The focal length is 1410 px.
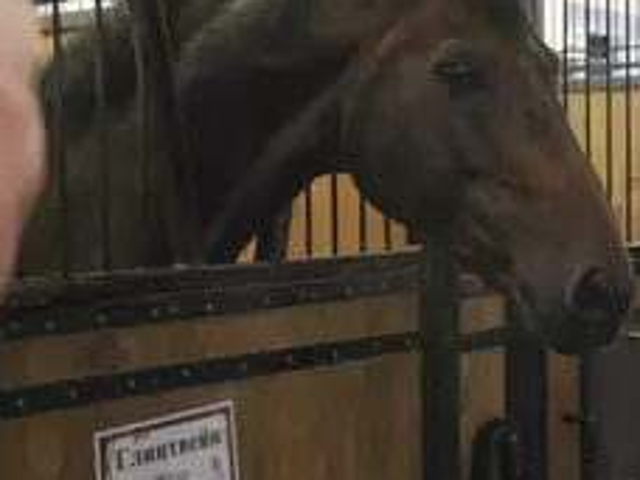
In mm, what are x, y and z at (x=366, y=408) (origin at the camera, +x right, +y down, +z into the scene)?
(72, 263, 2193)

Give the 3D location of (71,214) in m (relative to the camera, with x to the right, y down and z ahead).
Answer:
(-0.33, -0.03, 1.91)

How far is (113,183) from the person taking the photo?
188cm

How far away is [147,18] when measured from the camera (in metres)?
1.78

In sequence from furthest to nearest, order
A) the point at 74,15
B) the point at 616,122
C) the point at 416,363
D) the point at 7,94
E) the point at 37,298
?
the point at 616,122 → the point at 74,15 → the point at 416,363 → the point at 37,298 → the point at 7,94

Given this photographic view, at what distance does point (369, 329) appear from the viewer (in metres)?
2.18

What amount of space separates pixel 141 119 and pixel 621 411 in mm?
1278

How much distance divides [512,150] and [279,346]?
0.44 metres

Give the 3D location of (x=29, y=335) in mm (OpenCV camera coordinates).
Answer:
(-331, 109, 1615)

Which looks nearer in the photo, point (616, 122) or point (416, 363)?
point (416, 363)

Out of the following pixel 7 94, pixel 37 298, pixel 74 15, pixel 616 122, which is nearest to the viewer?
pixel 7 94

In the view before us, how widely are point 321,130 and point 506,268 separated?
0.31 meters

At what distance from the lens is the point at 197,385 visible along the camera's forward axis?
6.06ft

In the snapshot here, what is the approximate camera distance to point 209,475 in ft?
6.09

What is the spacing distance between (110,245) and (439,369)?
2.25 feet

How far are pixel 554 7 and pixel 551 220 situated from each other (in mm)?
6940

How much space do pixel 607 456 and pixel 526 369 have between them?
1.22ft

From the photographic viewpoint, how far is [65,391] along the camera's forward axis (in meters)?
1.66

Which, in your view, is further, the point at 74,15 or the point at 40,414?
the point at 74,15

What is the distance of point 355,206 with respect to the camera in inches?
149

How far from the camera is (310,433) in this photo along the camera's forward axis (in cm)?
207

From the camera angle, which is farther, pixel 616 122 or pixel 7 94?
pixel 616 122

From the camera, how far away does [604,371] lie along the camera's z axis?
2710mm
